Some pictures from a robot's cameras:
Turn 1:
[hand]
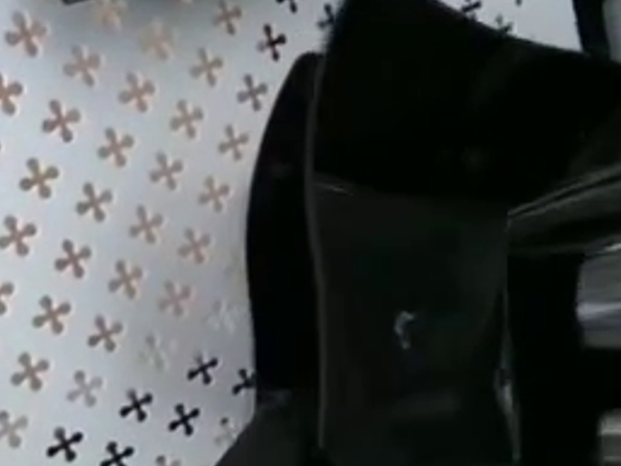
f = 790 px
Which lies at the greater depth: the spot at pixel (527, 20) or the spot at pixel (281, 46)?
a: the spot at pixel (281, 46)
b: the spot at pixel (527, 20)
b
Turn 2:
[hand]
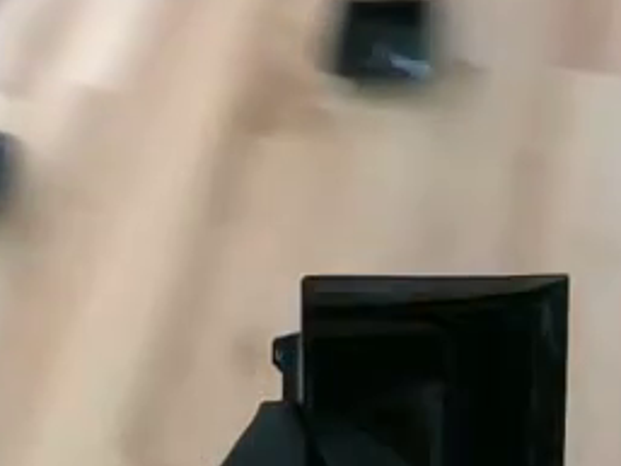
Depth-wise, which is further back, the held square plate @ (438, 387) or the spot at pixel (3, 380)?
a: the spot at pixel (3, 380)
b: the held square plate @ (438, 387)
a
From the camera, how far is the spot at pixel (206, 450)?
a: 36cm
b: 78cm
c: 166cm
a
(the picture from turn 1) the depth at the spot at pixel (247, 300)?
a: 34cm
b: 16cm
b
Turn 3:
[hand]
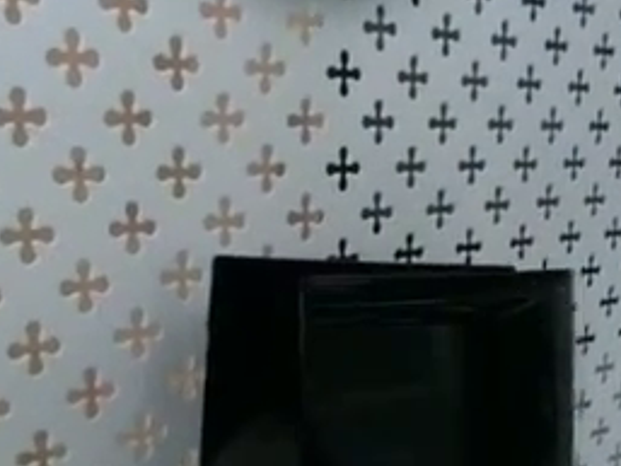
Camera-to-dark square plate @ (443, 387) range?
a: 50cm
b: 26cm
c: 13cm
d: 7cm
c
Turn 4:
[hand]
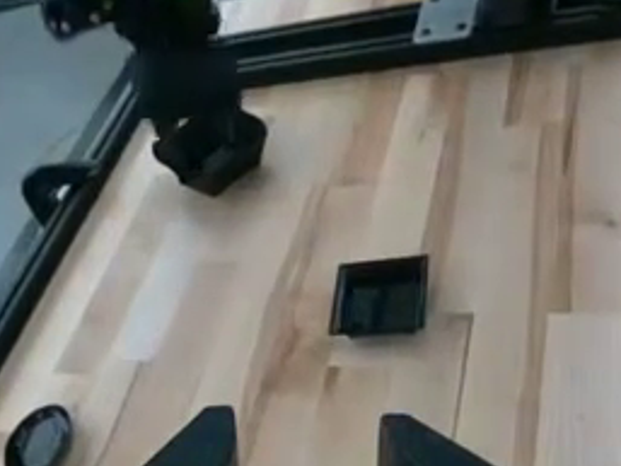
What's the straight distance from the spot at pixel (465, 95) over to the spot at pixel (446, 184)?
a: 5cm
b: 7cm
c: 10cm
c
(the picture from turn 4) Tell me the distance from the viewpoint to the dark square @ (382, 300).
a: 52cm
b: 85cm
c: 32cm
a
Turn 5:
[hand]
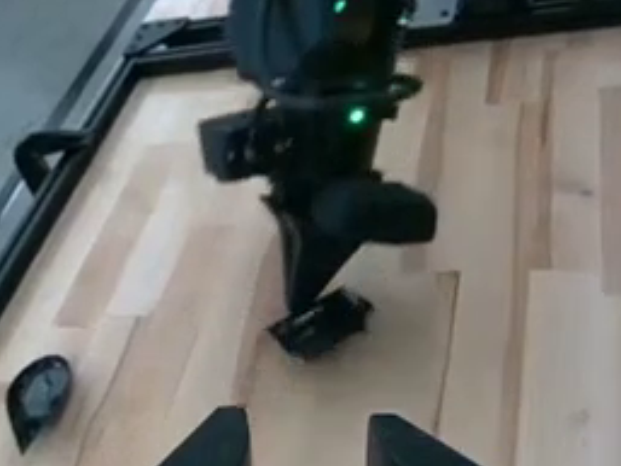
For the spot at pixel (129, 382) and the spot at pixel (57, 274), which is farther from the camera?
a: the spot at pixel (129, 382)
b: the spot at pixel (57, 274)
b
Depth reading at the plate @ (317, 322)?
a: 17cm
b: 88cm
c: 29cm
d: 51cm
d
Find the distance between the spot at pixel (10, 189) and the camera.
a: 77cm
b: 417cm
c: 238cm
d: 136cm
c
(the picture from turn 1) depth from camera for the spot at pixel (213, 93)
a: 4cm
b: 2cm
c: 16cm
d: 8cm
c
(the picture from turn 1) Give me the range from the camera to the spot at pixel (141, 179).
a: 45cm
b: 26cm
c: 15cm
c
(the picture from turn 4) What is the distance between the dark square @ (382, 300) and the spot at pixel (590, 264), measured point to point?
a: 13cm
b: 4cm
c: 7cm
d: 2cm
a
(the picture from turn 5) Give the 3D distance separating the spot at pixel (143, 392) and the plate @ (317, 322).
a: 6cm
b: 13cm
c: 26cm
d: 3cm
b
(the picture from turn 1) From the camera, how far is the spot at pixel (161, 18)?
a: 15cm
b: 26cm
a
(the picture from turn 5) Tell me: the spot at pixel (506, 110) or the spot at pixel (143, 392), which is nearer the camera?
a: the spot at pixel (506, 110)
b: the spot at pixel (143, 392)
b
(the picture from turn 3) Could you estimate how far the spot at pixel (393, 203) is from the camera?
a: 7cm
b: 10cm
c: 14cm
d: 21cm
c
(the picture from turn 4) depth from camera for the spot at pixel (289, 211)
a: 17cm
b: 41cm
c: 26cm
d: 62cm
d
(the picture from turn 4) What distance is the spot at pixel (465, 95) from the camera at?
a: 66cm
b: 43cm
a
